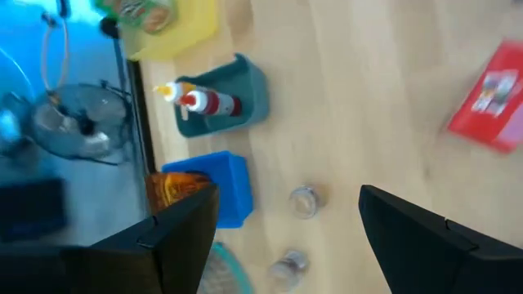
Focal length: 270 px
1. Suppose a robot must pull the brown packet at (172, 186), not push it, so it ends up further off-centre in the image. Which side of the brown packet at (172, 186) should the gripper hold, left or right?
left
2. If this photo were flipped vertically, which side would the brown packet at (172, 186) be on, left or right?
left
